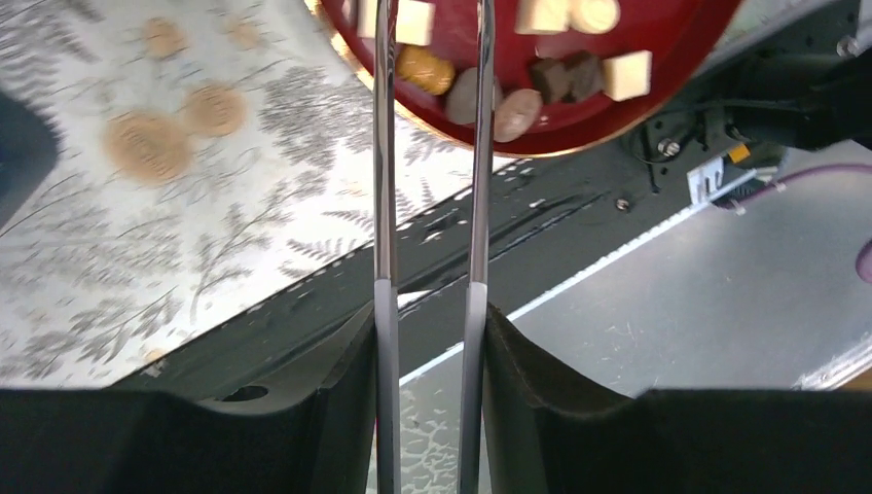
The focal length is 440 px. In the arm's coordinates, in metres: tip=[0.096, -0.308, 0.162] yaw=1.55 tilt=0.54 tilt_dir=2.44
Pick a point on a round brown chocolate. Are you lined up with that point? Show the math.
Round brown chocolate: pixel (518, 110)
Going straight down, the gripper lands at: (347, 179)
Gap right in the picture: about 0.105 m
Gap up in the picture: about 0.040 m
Picture right, in the arm's axes = (cos(yaw), sin(yaw)) = (cos(1.55), sin(1.55)) = (0.021, 1.000)
Picture up, in the arm's axes = (-sin(yaw), cos(yaw)) = (-1.000, 0.021)
Move = gap right * picture right + gap up * picture up = 0.105 * (0.021, 1.000) + 0.040 * (-1.000, 0.021) = (-0.038, 0.106) m
New position = tip + move = (0.096, -0.308) + (-0.038, 0.106) = (0.058, -0.202) m
Length of the move = sqrt((-0.038)^2 + 0.106^2) = 0.113 m
Lined up (within 0.02 m)? 0.113 >= 0.02, so no
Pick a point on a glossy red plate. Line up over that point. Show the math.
Glossy red plate: pixel (674, 28)
Going straight down, the gripper lands at: (347, 179)
Gap right in the picture: about 0.229 m
Gap up in the picture: about 0.088 m
Picture right, in the arm's axes = (cos(yaw), sin(yaw)) = (cos(1.55), sin(1.55)) = (0.021, 1.000)
Picture up, in the arm's axes = (-sin(yaw), cos(yaw)) = (-1.000, 0.021)
Move = gap right * picture right + gap up * picture up = 0.229 * (0.021, 1.000) + 0.088 * (-1.000, 0.021) = (-0.083, 0.231) m
New position = tip + move = (0.096, -0.308) + (-0.083, 0.231) = (0.013, -0.077) m
Length of the move = sqrt((-0.083)^2 + 0.231^2) = 0.245 m
Lined up already (within 0.02 m)? 0.245 >= 0.02, so no
